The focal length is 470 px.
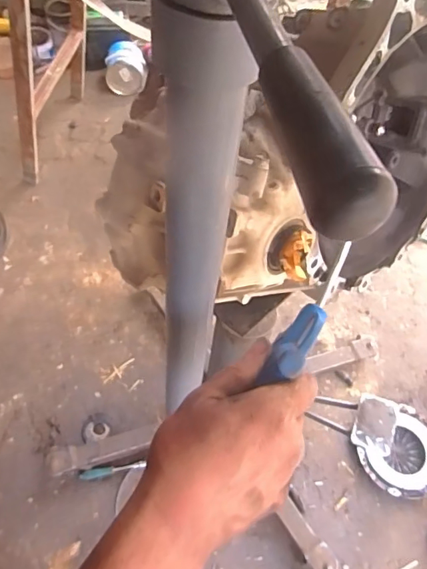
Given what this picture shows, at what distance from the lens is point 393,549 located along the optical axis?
1085mm

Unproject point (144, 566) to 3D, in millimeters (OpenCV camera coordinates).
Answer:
(-38, 155, 248)

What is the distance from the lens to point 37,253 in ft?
5.151

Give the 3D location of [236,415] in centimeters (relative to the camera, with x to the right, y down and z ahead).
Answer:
(1.3, 8.1, 28.0)

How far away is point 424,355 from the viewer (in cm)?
141.8

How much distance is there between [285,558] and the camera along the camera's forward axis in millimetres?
1095

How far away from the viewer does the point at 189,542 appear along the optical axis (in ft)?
0.866

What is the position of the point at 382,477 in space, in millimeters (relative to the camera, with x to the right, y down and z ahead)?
(413, 486, 1162)

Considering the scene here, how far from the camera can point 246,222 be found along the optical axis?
405 millimetres

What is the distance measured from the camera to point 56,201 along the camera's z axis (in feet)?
5.710

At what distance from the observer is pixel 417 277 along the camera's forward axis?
1.579 m

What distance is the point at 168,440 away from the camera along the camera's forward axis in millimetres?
285

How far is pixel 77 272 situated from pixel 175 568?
1.365 m

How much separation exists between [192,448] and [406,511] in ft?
3.539
